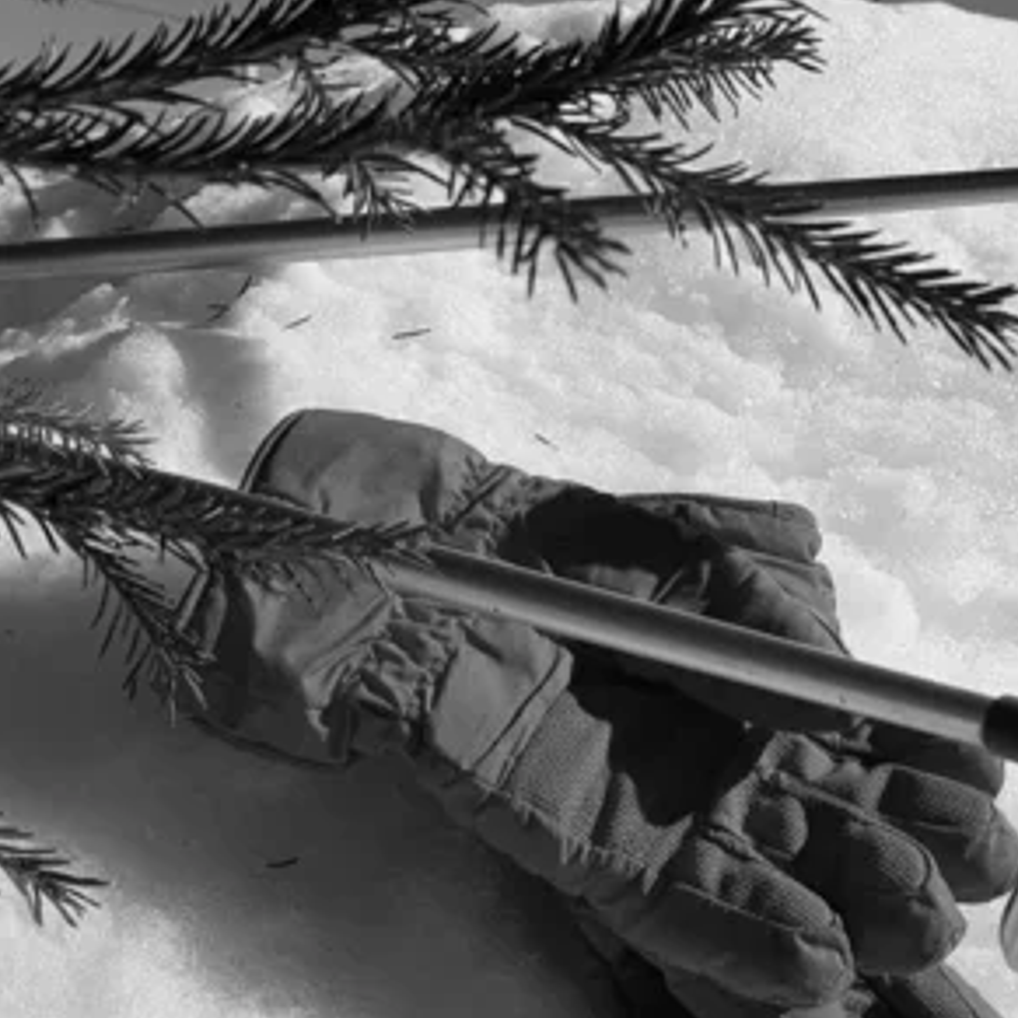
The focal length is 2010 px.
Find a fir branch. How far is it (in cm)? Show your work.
Location: (806, 243)
Edges: (554, 131), (1012, 341)
Size in the image = sqrt((1012 - 554)**2 + (341 - 131)**2) = 504 px
Real size ~ 15.0 cm
Depth = focal length * real size / size in the image = 2010 * 15.0 / 504 = 59.8 cm
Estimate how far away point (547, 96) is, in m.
0.582
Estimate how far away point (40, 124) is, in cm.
55.4
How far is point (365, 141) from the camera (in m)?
0.561
